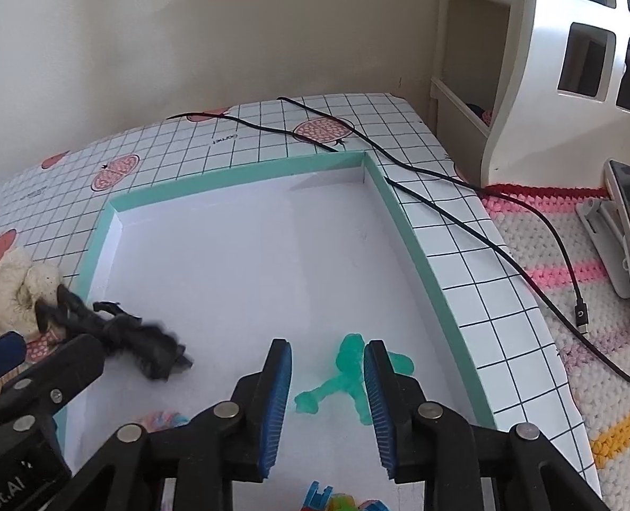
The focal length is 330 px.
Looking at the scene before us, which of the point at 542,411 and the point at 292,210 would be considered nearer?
the point at 542,411

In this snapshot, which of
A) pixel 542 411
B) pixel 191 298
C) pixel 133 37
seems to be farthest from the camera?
pixel 133 37

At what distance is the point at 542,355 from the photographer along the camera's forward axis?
0.157 meters

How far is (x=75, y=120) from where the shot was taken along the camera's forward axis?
360 millimetres

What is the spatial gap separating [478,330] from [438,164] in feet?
0.564

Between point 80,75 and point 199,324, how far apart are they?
0.416 m

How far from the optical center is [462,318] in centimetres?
17.8

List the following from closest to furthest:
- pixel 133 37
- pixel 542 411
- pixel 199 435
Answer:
1. pixel 199 435
2. pixel 542 411
3. pixel 133 37

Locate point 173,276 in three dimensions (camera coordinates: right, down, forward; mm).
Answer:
(-97, 14, 207)

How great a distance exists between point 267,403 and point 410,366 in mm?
102

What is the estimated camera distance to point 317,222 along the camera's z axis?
0.236 metres

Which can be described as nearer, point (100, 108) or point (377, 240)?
point (377, 240)

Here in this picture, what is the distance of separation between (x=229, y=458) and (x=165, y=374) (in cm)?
11.7

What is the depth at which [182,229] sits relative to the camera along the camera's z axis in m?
0.235

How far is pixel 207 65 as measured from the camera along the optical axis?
0.346 meters

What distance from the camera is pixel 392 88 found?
15.38 inches

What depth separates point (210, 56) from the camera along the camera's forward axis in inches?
13.29

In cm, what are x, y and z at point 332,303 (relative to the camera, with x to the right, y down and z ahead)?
(1.1, 2.9, 19.3)

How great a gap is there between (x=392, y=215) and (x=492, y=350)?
0.113 meters

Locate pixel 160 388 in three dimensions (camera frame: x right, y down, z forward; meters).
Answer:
(-0.088, 0.077, 0.159)

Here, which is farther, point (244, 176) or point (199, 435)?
point (244, 176)

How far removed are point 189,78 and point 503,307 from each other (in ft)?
1.399

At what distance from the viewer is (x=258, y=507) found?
120 millimetres
